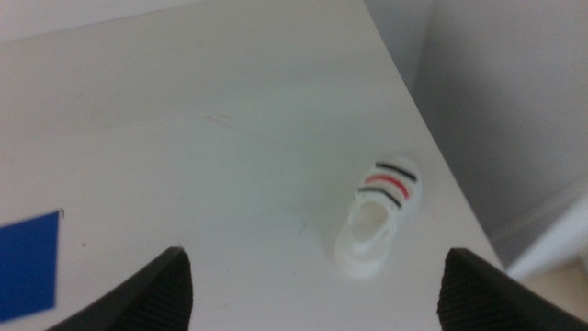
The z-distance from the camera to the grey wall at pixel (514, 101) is 0.535 m.
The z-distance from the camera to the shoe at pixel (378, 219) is 0.356 m.
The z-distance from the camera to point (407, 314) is 0.354 m.
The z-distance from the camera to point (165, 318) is 0.097 m.
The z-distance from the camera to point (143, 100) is 0.522 m.
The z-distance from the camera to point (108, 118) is 0.513 m.
